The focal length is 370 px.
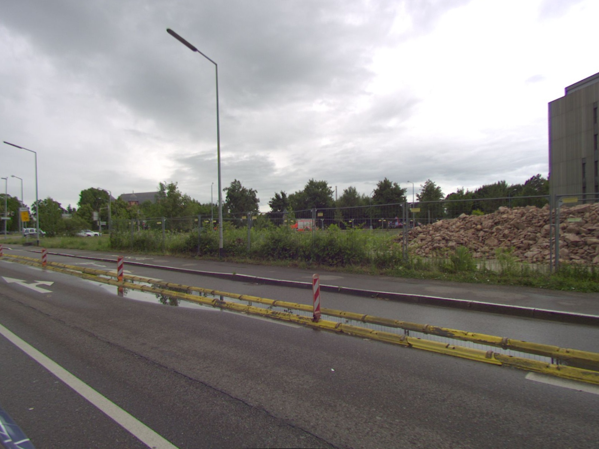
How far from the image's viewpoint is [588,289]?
25.3 ft

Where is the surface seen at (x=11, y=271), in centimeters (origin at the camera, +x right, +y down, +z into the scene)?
(-1100, 176, 1394)

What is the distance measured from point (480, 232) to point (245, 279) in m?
12.4

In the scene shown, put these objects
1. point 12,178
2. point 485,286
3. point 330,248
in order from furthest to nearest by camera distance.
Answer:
point 12,178, point 330,248, point 485,286

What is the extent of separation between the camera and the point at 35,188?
32.9 m

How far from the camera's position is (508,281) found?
345 inches

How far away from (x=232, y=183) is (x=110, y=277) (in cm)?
6130

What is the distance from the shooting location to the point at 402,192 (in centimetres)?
7303

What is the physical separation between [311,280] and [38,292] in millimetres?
6963

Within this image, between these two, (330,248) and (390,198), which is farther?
(390,198)

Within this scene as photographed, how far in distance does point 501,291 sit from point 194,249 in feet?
44.7

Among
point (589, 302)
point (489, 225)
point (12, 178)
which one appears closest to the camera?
point (589, 302)

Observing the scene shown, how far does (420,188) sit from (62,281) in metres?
73.3

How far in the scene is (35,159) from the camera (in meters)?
33.1

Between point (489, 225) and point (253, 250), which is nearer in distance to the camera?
point (253, 250)

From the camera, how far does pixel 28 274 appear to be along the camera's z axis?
1321 cm

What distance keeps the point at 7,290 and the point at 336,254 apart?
9293mm

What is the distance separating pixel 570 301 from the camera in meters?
7.05

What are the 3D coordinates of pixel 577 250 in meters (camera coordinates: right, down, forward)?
(9.47, 0.86, 13.06)

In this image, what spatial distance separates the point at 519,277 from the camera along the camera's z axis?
28.5 ft

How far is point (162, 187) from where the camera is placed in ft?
105

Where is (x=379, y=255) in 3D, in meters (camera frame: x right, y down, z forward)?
(2.40, 0.90, 11.25)

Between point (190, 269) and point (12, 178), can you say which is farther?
point (12, 178)
